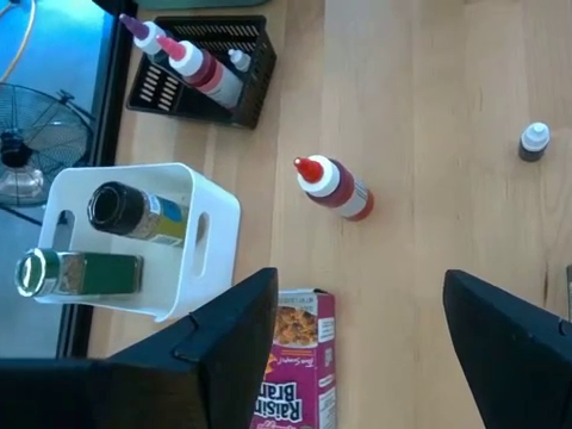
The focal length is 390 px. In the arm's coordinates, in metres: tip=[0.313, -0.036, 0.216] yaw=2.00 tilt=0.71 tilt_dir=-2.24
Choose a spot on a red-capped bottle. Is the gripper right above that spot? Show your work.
Red-capped bottle: pixel (329, 184)
Spot straight below the gripper: (438, 310)
Error right in the picture ≈ -0.058 m
Error up in the picture ≈ 0.084 m
Picture right, in the arm's axes = (cos(yaw), sin(yaw)) = (cos(2.00), sin(2.00)) = (-0.416, 0.909)
Picture up, in the arm's axes = (-sin(yaw), cos(yaw)) = (-0.909, -0.416)
Move = error right × picture right + error up × picture up = -0.058 × (-0.416, 0.909) + 0.084 × (-0.909, -0.416) = (-0.052, -0.088) m
New position = tip + move = (0.313, -0.036) + (-0.052, -0.088) = (0.261, -0.124) m
Length of the move = √((-0.052)² + (-0.088)²) = 0.102 m
Lined up (within 0.02 m)? 0.102 ≥ 0.02, so no
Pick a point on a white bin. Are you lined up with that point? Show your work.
White bin: pixel (190, 272)
Spot straight below the gripper: (438, 310)
Error right in the picture ≈ -0.198 m
Error up in the picture ≈ 0.033 m
Picture right, in the arm's axes = (cos(yaw), sin(yaw)) = (cos(2.00), sin(2.00)) = (-0.416, 0.909)
Picture up, in the arm's axes = (-sin(yaw), cos(yaw)) = (-0.909, -0.416)
Move = error right × picture right + error up × picture up = -0.198 × (-0.416, 0.909) + 0.033 × (-0.909, -0.416) = (0.052, -0.194) m
New position = tip + move = (0.313, -0.036) + (0.052, -0.194) = (0.365, -0.230) m
Length of the move = √(0.052² + (-0.194)²) = 0.201 m
Lined up (within 0.02 m)? 0.201 ≥ 0.02, so no
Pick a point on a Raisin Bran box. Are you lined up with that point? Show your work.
Raisin Bran box: pixel (294, 405)
Spot straight below the gripper: (438, 310)
Error right in the picture ≈ -0.112 m
Error up in the picture ≈ -0.073 m
Picture right, in the arm's axes = (cos(yaw), sin(yaw)) = (cos(2.00), sin(2.00)) = (-0.416, 0.909)
Picture up, in the arm's axes = (-sin(yaw), cos(yaw)) = (-0.909, -0.416)
Move = error right × picture right + error up × picture up = -0.112 × (-0.416, 0.909) + (-0.073) × (-0.909, -0.416) = (0.113, -0.071) m
New position = tip + move = (0.313, -0.036) + (0.113, -0.071) = (0.426, -0.107) m
Length of the move = √(0.113² + (-0.071)²) = 0.133 m
Lined up (within 0.02 m)? 0.133 ≥ 0.02, so no
